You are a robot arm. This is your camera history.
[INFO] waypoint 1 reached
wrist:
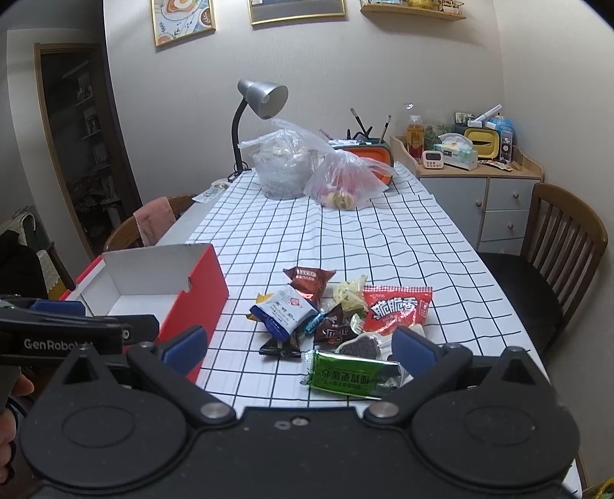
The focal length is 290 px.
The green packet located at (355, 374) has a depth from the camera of 30.5cm.
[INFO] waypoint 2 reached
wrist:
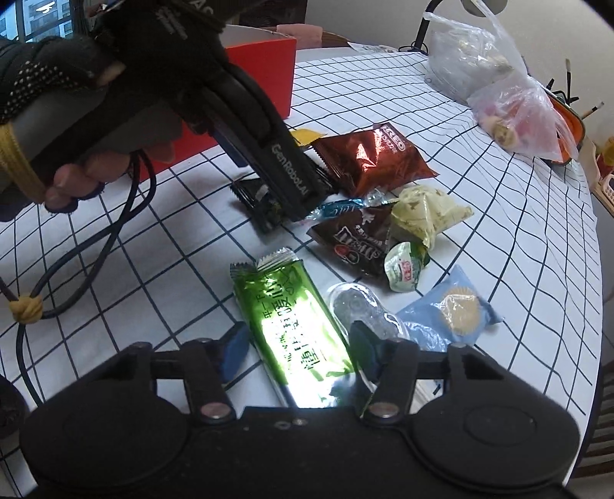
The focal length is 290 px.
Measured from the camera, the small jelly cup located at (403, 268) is 19.3cm away.
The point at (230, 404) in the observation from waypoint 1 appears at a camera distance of 32.1cm.
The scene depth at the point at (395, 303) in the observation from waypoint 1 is 36.5cm.
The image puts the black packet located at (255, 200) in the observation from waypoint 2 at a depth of 21.4cm.
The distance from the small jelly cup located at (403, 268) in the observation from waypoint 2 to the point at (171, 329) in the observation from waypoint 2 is 16.2cm.
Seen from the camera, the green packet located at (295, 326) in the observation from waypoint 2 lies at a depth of 14.6cm.
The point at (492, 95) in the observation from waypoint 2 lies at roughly 39.7cm from the camera.
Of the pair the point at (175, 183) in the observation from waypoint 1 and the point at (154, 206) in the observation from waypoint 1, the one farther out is the point at (175, 183) in the observation from waypoint 1.
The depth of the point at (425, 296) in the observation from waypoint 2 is 19.6cm.
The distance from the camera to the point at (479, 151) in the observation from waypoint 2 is 36.7cm.
